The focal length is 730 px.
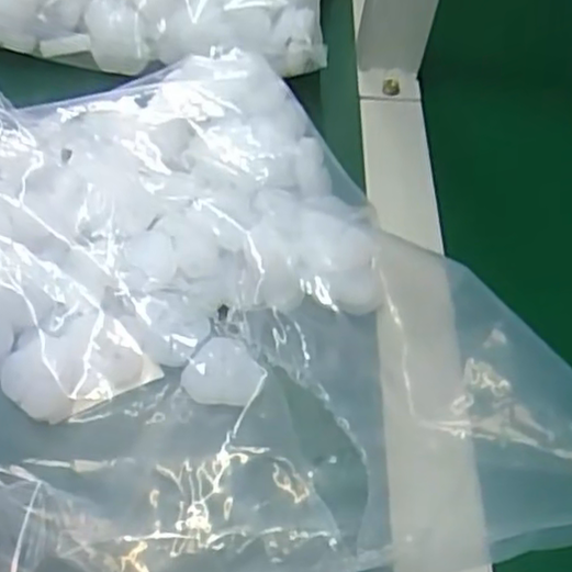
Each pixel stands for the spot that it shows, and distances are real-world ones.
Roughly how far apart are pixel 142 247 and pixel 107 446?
4.04 inches

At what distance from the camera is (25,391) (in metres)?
0.32

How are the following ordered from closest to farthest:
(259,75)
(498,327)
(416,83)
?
(498,327) → (259,75) → (416,83)

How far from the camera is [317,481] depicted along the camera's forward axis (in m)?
0.31

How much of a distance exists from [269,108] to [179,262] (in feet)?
0.39

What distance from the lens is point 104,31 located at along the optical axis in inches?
18.67

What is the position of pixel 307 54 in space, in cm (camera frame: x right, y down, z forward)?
(0.9, -13.6, 46.2)

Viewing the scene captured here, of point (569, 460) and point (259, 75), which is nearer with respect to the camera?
point (569, 460)

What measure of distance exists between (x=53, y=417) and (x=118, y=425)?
0.099 ft

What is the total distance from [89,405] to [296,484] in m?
0.10

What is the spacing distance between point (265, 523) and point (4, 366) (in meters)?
0.14

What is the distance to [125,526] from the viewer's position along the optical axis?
11.23 inches

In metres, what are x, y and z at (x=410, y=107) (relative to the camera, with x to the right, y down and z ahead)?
(0.078, -0.116, 0.520)

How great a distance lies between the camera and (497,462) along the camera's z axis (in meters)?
0.32

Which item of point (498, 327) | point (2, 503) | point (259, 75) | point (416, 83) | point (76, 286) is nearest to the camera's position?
point (2, 503)

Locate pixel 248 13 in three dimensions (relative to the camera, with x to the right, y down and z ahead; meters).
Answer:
(-0.027, -0.165, 0.471)

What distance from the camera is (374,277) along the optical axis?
380 mm

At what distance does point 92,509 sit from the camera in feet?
0.93

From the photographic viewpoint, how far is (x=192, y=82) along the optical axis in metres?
0.41

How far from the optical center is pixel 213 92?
16.07 inches

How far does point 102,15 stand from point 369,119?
19.0 cm

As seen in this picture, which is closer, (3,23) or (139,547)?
(139,547)

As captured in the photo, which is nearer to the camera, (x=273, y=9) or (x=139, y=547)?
(x=139, y=547)
